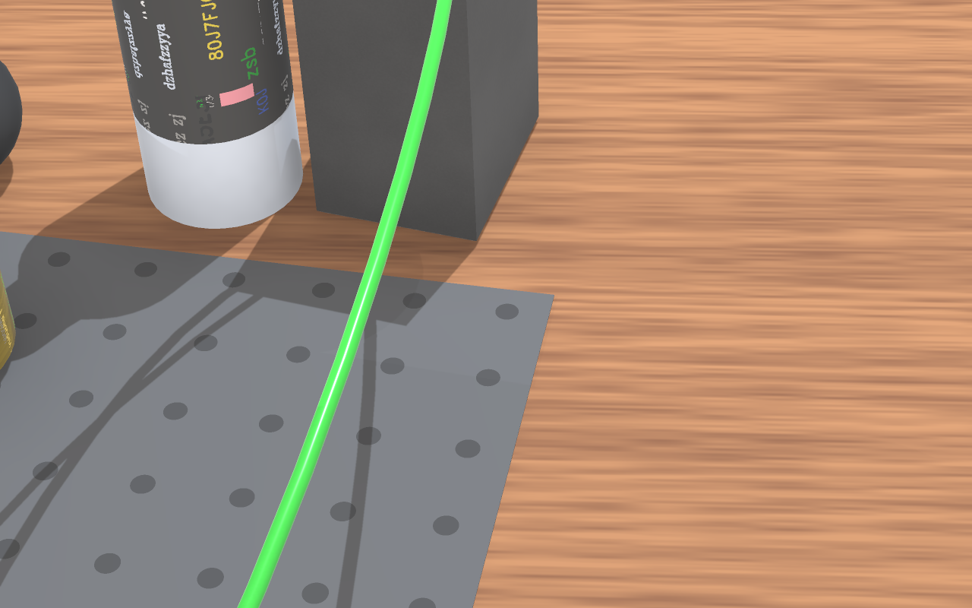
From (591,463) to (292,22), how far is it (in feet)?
0.933

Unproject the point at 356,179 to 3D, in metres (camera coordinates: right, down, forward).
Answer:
(-0.048, -0.046, 0.707)

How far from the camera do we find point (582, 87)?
30.74 inches

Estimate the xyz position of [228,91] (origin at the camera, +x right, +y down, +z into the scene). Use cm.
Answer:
(-9.1, -7.5, 68.2)

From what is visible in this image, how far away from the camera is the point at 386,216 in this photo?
1.436 ft

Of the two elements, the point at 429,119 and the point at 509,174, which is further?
the point at 509,174

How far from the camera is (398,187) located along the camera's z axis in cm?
44.5

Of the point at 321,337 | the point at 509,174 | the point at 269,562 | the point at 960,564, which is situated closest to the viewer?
the point at 269,562

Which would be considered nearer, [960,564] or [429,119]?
[960,564]

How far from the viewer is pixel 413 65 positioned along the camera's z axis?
2.175ft

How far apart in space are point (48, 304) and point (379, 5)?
0.164 m

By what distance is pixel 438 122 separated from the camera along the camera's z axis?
67.7 centimetres

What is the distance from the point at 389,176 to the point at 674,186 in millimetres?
111

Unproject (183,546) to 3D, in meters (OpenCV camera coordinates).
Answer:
(-0.096, 0.077, 0.607)

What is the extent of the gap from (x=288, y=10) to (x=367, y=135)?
158 millimetres

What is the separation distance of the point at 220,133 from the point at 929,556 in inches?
11.35

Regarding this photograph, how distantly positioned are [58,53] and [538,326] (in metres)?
0.265

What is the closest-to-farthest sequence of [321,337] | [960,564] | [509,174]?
[960,564] → [321,337] → [509,174]

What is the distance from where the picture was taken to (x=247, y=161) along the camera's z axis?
0.705 metres

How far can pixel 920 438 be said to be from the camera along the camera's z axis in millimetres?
632

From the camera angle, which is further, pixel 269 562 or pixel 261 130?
pixel 261 130

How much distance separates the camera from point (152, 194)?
73.0cm

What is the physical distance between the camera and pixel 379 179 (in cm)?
70.4
